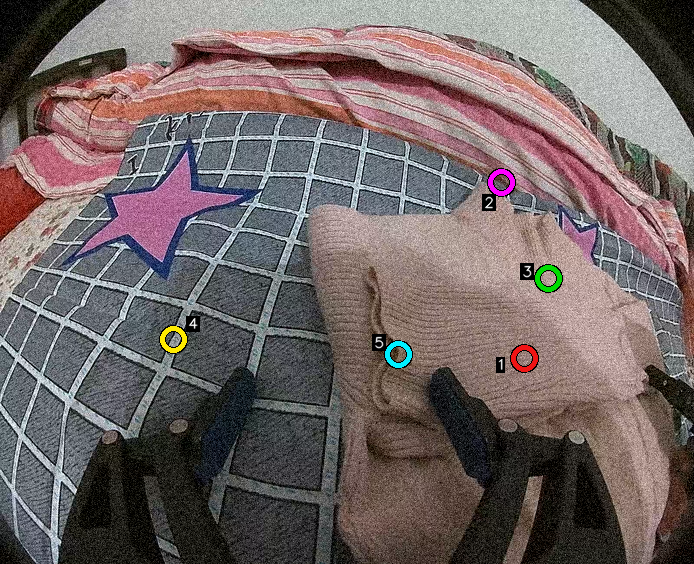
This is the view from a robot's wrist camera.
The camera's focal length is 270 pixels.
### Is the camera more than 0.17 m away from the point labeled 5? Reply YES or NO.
NO.

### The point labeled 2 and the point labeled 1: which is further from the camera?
The point labeled 2.

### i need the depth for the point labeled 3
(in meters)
0.195 m.

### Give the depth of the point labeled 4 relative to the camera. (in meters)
0.112 m.

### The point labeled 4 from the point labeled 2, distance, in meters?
0.339 m.

